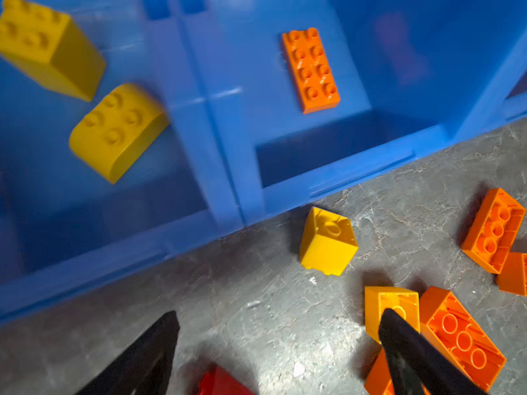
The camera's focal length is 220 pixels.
Is my end effector aligned on the yellow brick located at (328, 242) inside 2 cm? nope
After a 4.2 cm push forward along its pointing axis, is the end effector still shy of the yellow lego located at (117, 130)? yep
Under 40 cm from my fingertips to the blue container located at (62, 232)? yep
Is the orange brick located at (308, 65) less than 37 cm from where the fingers end? yep
Need the left-right offset of the yellow lego located at (117, 130) wrt the fingertips. Tell me briefly. My estimate is 10.2 cm left.
What's the camera depth reading for the yellow brick located at (328, 242)? Tell me briefly. Depth: 15.0 cm.
